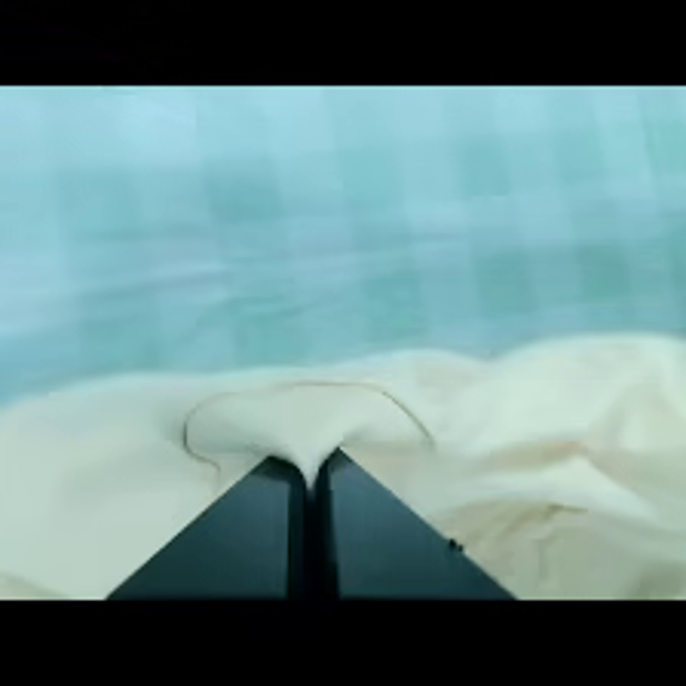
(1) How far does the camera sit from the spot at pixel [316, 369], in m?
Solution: approx. 0.401m
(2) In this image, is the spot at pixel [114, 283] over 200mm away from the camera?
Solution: yes
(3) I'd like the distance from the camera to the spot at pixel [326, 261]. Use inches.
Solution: approx. 16.0in
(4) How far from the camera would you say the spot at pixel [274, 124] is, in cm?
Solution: approx. 40.7cm
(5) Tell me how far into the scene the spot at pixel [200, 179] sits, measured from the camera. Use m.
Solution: approx. 0.389m
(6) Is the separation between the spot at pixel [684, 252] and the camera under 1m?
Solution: yes
